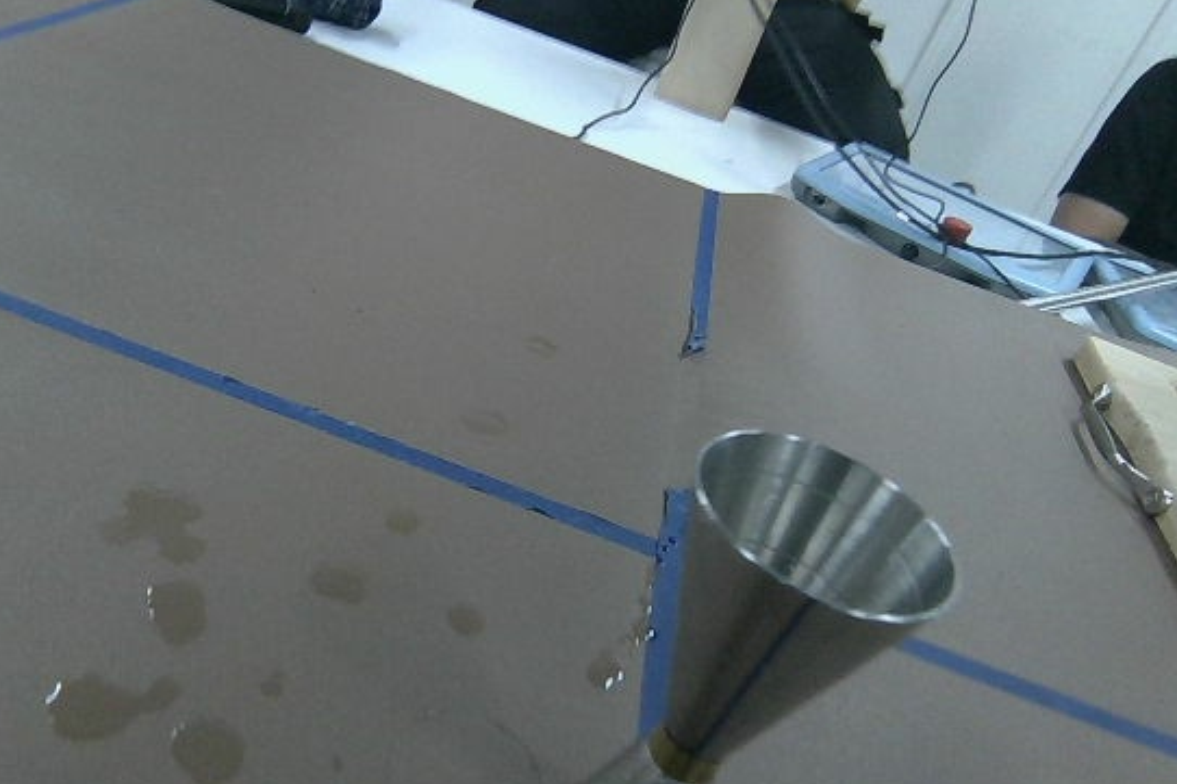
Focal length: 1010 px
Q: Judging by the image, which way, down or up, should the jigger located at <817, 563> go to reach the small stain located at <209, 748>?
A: down
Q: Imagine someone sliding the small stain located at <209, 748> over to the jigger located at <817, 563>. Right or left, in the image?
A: right
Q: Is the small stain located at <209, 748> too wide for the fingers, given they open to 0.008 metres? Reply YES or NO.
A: YES.
